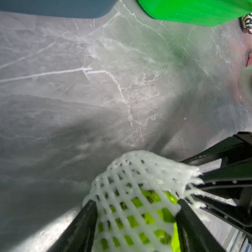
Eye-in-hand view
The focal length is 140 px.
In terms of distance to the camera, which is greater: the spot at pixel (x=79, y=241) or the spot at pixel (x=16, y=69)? The spot at pixel (x=16, y=69).
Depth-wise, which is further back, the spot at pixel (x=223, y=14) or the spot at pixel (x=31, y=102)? The spot at pixel (x=223, y=14).
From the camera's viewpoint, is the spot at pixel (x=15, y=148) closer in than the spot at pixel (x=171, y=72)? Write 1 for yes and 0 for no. 1
